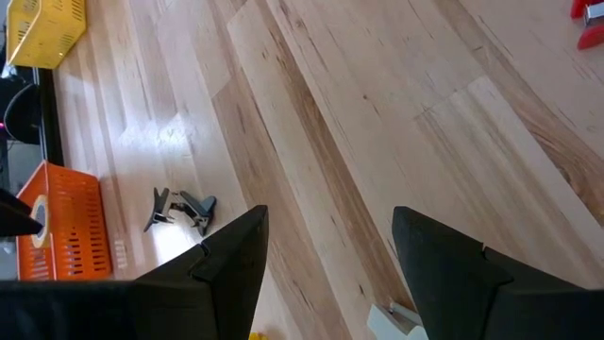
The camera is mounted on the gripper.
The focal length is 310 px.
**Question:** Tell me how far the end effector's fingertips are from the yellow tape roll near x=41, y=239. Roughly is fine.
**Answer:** Close to 15 in.

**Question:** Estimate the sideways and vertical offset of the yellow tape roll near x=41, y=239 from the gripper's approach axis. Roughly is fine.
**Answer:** It's 12 in left and 5 in down.

